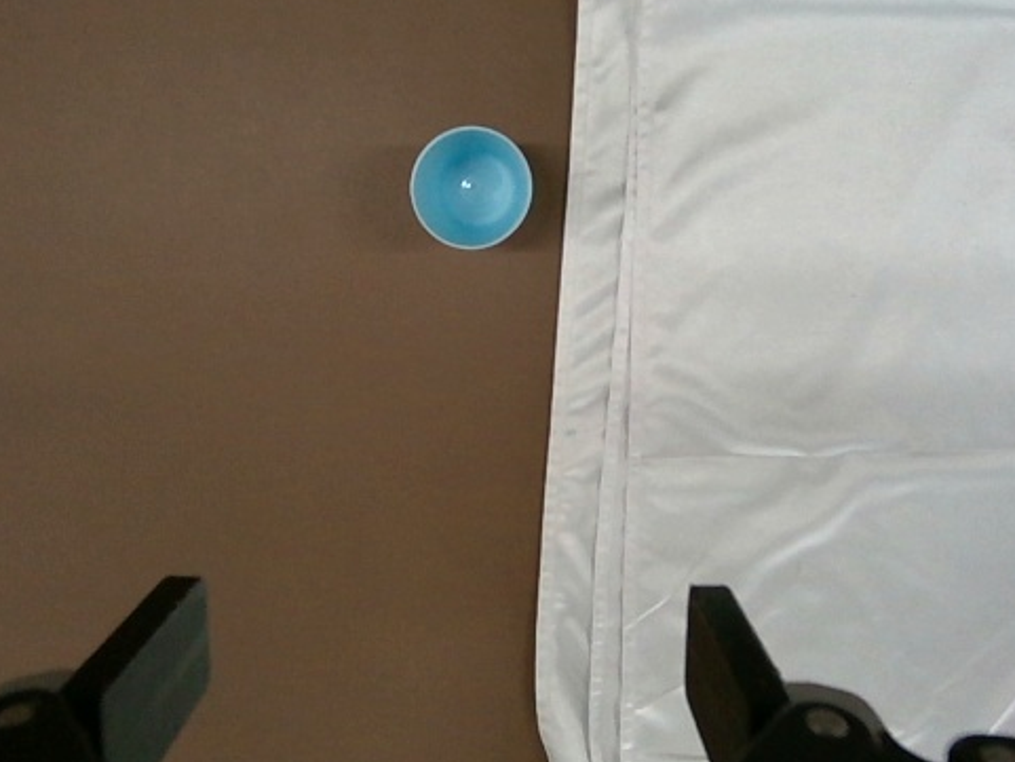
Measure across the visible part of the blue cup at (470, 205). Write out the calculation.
Actual span ≈ 8.1 cm
Endpoints: (470, 127), (470, 248)
Apparent span = 248 - 127 = 121 px
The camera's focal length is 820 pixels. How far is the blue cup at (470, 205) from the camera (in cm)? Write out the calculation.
Distance from the camera = focal length * actual span / apparent span = 820 * 8.1 / 121 = 54.9 cm
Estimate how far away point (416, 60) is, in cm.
58.7
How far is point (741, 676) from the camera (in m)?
0.118
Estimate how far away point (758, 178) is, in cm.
58.8
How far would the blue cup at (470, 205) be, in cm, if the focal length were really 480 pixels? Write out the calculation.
Distance from the camera = focal length * actual span / apparent span = 480 * 8.1 / 121 = 32.1 cm
